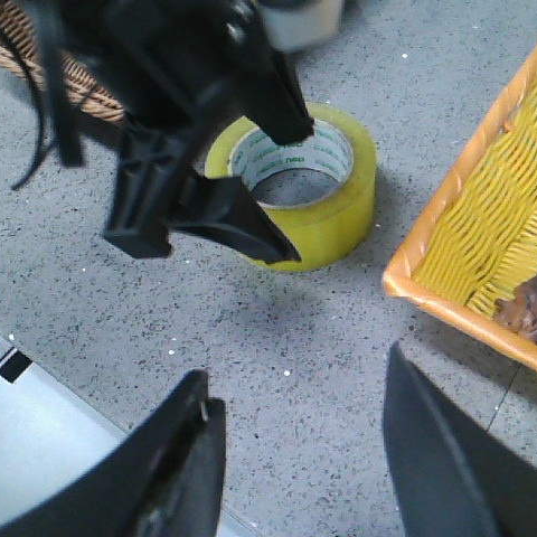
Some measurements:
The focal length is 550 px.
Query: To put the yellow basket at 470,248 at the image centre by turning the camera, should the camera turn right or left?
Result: right
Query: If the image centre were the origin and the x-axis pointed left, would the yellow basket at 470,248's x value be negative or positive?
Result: negative
